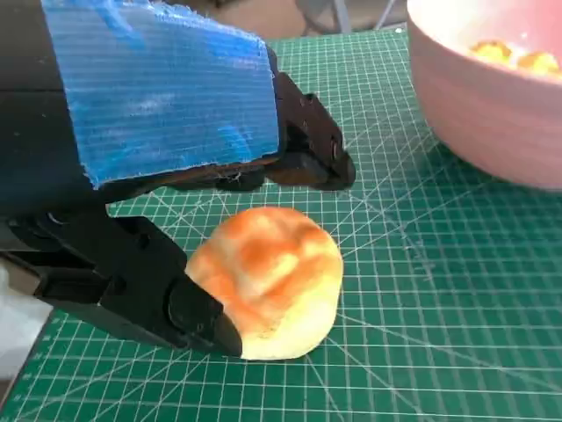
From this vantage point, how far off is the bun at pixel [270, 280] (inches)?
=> 5.9 in
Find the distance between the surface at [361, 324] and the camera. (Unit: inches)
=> 6.8 in
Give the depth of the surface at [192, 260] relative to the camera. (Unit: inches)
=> 6.4 in
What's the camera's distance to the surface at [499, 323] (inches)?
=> 6.5 in
